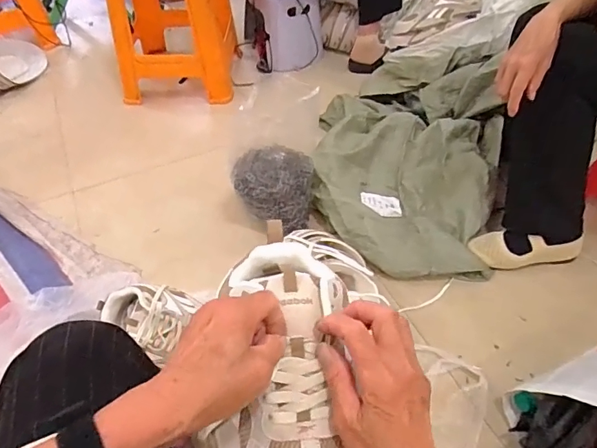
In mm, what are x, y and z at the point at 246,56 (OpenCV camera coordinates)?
(-208, -670, 1786)

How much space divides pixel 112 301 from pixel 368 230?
22.20 inches

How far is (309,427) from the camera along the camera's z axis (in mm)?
333

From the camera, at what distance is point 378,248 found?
1.022 meters

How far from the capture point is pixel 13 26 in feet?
6.074

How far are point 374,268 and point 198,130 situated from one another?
0.687 m

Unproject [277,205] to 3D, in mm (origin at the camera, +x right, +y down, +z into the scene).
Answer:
(-49, -42, 1024)

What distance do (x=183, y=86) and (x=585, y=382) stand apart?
1.405m

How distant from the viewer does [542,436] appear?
2.367 ft

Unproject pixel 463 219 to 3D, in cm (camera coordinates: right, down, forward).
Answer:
(39.3, -1.0, 109.9)

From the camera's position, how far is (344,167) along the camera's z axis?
1169 mm

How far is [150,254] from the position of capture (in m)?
1.076

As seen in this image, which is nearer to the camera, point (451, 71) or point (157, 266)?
point (157, 266)

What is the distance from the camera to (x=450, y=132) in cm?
118.6

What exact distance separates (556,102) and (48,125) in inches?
58.02

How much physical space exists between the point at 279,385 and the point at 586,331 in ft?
2.701

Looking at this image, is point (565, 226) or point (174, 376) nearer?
point (174, 376)

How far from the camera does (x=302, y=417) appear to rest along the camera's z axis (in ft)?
1.105

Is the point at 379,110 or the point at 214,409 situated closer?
the point at 214,409

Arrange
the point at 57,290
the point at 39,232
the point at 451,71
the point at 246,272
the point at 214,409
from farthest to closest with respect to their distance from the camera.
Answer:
the point at 451,71, the point at 39,232, the point at 57,290, the point at 246,272, the point at 214,409

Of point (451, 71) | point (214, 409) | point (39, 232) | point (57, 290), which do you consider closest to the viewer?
point (214, 409)

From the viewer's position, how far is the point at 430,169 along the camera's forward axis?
117.2cm

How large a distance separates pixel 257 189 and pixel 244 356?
741mm
